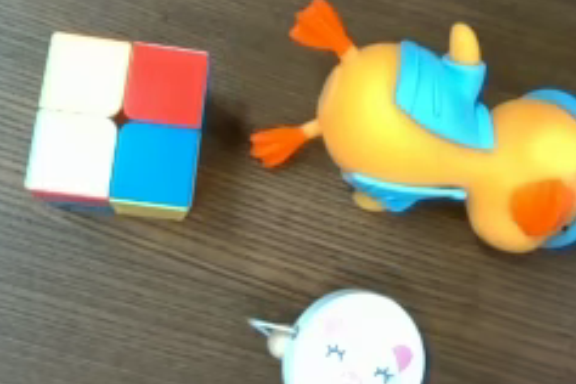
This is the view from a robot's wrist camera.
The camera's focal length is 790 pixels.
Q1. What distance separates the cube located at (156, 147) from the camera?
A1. About 23.8 centimetres from the camera.

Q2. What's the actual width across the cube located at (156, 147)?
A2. Roughly 2.3 centimetres.

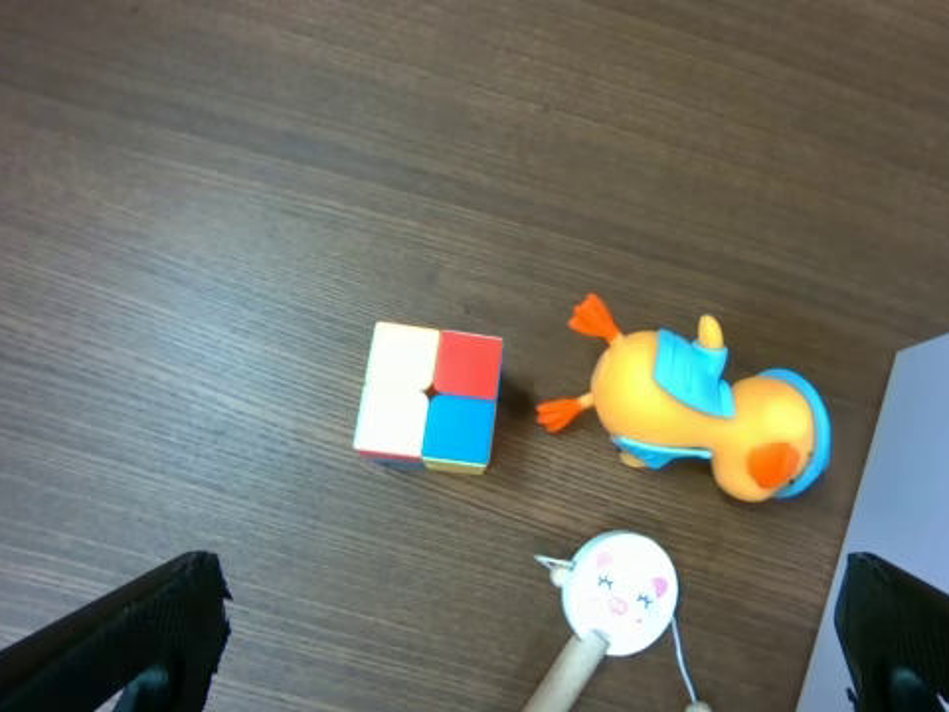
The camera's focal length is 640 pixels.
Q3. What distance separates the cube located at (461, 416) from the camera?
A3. About 23.8 centimetres from the camera.

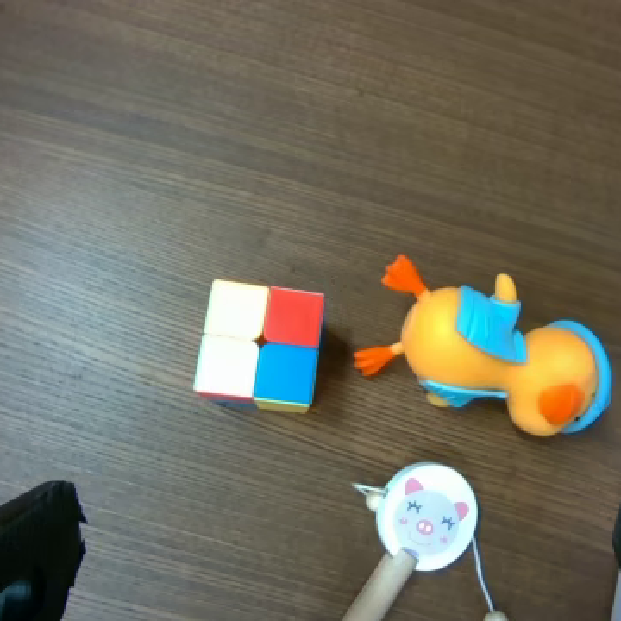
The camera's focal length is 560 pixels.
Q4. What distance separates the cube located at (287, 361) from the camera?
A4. About 23.8 centimetres from the camera.

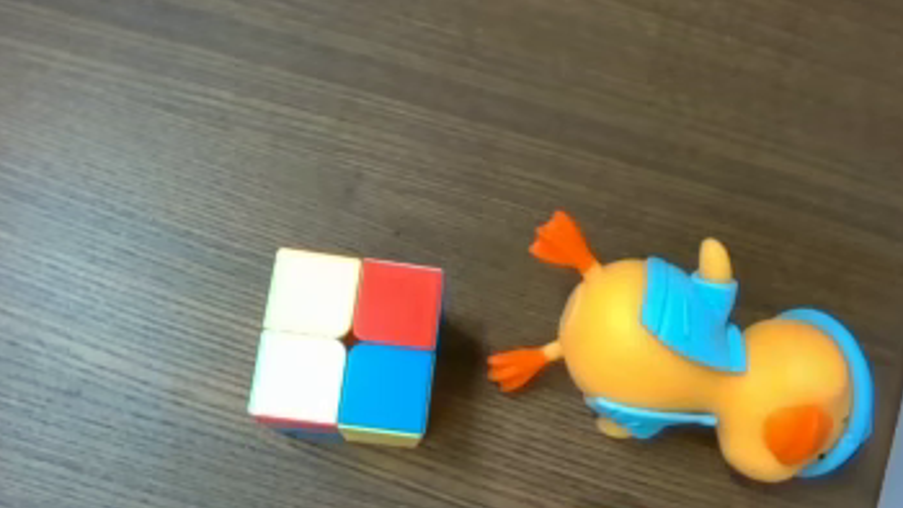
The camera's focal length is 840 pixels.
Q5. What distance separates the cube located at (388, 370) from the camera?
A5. About 23.8 centimetres from the camera.

